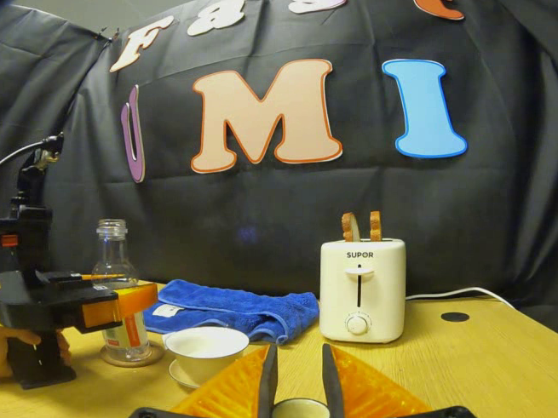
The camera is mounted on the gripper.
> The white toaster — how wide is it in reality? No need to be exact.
about 124 mm
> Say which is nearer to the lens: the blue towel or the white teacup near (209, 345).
the white teacup
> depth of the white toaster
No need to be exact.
about 358 mm
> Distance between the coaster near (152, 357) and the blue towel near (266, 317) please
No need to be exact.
about 193 mm
